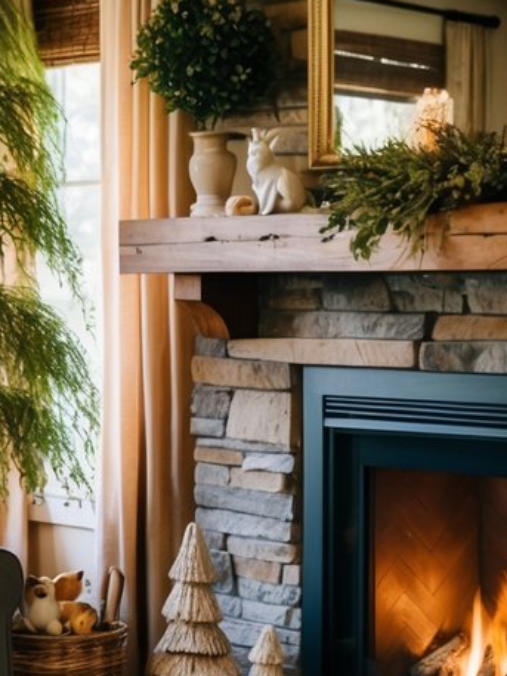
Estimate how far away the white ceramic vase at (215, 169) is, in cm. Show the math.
Endpoints: (212, 131), (212, 217)
Real span ≈ 21.1 cm
Span in the image = 217 - 131 = 86 px
Focal length ≈ 1770 px
Depth = focal length × real span / span in the image = 1770 × 21.1 / 86 = 434.3 cm
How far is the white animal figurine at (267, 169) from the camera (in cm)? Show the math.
Endpoints: (263, 130), (284, 213)
Real span ≈ 20.2 cm
Span in the image = √((284 - 263)² + (213 - 130)²) = 86 px
Depth = focal length × real span / span in the image = 1770 × 20.2 / 86 = 415.7 cm
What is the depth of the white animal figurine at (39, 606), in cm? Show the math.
Endpoints: (46, 576), (47, 635)
Real span ≈ 14.3 cm
Span in the image = √((47 - 46)² + (635 - 576)²) = 59 px
Depth = focal length × real span / span in the image = 1770 × 14.3 / 59 = 429.0 cm
